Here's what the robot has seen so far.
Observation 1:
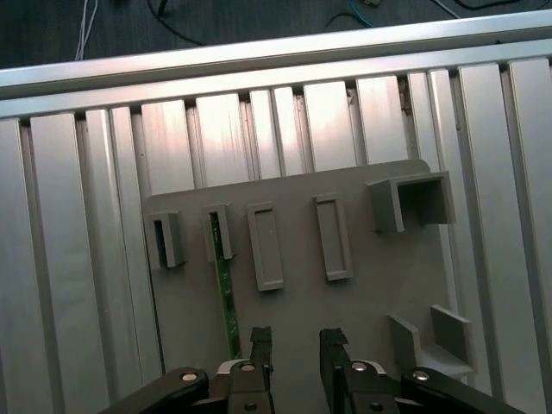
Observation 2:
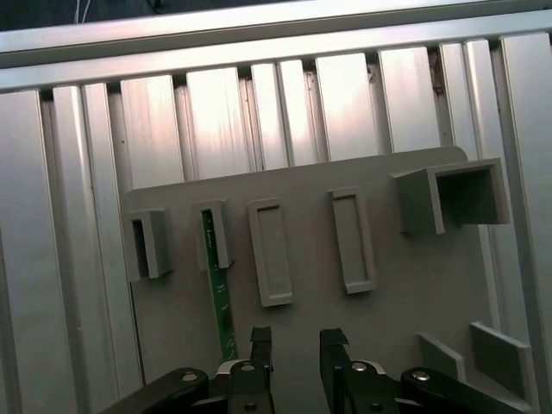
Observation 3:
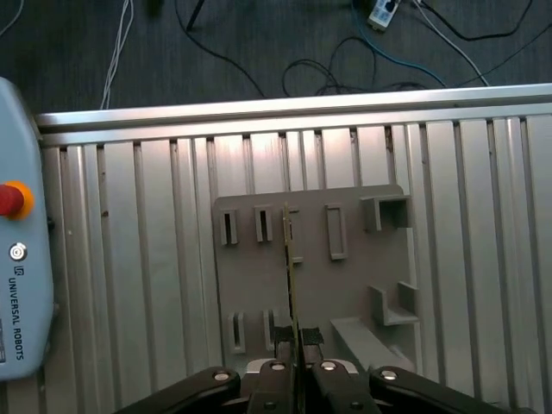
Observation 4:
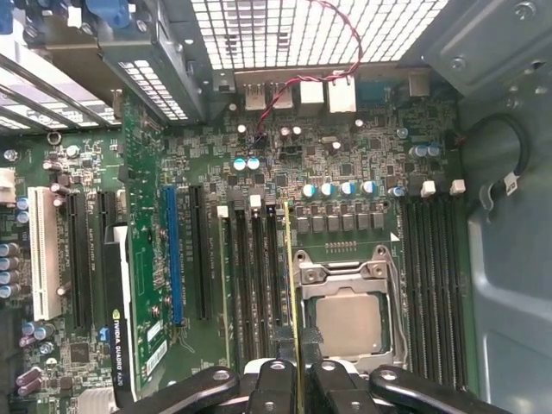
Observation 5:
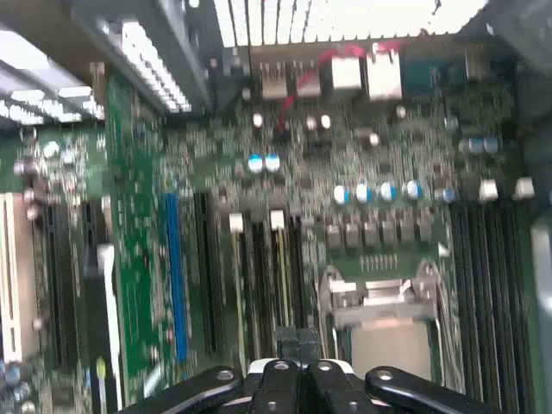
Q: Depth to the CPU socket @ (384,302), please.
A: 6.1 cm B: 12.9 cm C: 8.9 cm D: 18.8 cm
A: D
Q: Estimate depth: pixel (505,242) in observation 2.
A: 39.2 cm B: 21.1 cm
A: B
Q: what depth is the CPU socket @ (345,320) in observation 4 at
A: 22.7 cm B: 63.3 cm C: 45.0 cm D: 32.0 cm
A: A
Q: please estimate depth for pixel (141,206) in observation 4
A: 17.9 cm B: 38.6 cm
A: A
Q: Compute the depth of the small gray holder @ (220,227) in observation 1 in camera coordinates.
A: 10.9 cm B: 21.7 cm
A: B
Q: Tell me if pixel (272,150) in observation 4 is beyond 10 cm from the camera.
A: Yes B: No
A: A
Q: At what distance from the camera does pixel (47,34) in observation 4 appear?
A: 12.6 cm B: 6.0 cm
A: A
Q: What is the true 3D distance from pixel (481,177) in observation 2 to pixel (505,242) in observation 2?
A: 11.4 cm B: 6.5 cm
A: B
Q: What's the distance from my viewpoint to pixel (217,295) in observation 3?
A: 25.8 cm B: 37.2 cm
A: B
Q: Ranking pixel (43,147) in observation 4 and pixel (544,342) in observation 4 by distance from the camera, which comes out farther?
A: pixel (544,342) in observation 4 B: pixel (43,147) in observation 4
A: B
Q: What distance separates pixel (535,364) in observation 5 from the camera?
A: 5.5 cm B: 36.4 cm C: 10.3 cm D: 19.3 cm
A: D
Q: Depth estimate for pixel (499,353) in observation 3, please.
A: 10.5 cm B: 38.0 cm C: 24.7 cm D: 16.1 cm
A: B
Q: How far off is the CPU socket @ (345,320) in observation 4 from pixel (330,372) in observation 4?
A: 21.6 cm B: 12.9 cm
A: B
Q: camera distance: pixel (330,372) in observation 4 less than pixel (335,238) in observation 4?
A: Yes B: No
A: A
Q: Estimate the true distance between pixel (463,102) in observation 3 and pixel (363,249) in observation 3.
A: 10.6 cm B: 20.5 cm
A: B
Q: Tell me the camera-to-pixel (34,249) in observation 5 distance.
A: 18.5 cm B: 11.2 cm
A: A
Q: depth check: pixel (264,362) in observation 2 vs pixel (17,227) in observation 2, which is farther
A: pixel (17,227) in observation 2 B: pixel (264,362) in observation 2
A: A
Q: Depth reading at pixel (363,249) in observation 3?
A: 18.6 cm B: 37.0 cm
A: B
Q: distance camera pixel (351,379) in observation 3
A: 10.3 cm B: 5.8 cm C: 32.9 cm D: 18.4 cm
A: A
